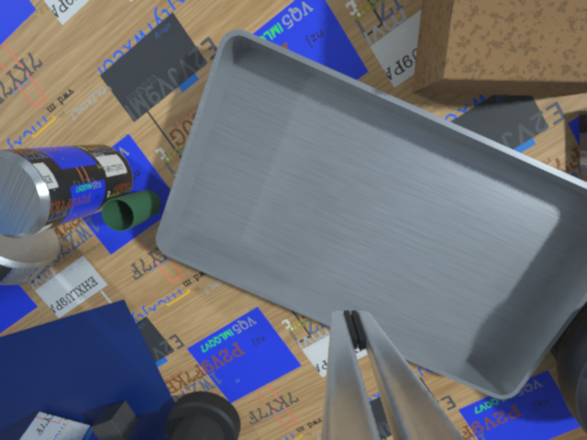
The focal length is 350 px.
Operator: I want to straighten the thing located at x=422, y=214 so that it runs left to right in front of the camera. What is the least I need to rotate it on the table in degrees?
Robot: 23°
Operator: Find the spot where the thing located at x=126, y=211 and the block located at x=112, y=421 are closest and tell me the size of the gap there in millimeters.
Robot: 246 mm
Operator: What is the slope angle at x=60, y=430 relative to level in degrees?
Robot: 64°
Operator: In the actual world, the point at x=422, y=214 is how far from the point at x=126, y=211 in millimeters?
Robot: 298 mm
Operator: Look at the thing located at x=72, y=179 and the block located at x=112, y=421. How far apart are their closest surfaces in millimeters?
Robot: 251 mm
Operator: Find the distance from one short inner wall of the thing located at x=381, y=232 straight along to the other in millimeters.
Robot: 372 mm
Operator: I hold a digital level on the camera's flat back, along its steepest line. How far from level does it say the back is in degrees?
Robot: 15°
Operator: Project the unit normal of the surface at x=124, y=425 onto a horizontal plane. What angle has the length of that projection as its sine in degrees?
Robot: 90°
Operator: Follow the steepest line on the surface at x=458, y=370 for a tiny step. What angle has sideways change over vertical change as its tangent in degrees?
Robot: 0°
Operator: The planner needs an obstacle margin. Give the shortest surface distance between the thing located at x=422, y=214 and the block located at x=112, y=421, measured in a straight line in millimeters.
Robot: 233 mm
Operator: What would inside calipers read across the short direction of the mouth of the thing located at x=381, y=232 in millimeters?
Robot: 204 mm
